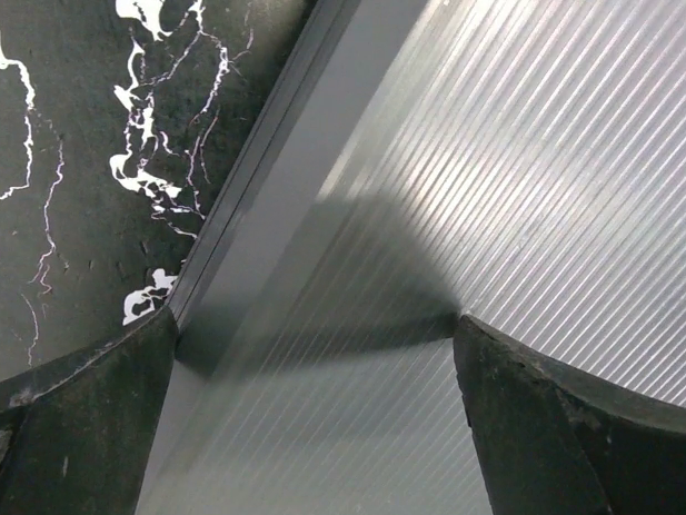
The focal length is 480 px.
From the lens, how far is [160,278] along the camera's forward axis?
22.8 centimetres

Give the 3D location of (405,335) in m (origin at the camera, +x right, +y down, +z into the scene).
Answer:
(0.019, 0.024, 0.148)

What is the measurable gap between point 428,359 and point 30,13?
188mm

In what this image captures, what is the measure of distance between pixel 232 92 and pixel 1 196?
0.108 metres

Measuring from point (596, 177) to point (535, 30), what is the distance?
0.045 m

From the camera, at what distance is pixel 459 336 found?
138mm

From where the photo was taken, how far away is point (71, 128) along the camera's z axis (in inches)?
7.48

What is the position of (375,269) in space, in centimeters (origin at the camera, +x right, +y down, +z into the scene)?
(0.9, 0.3, 13.5)

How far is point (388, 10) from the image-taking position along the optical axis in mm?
110

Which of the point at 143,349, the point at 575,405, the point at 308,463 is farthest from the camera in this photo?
the point at 308,463

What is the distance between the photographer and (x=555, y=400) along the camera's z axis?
82 millimetres

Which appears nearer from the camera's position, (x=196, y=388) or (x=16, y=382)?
(x=16, y=382)

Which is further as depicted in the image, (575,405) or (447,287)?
(447,287)

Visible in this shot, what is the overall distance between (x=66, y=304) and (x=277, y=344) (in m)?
0.143

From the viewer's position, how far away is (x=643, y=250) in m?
0.152

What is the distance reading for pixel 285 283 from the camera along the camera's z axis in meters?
0.130

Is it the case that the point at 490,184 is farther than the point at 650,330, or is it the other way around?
the point at 650,330

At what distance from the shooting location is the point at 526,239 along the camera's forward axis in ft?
0.462

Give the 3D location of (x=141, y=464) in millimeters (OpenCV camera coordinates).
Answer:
(-50, 52, 117)

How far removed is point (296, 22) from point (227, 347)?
0.132m

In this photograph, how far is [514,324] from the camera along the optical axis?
0.510 feet

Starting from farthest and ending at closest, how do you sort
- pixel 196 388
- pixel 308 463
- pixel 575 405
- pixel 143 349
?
pixel 308 463, pixel 196 388, pixel 143 349, pixel 575 405

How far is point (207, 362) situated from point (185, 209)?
0.320ft
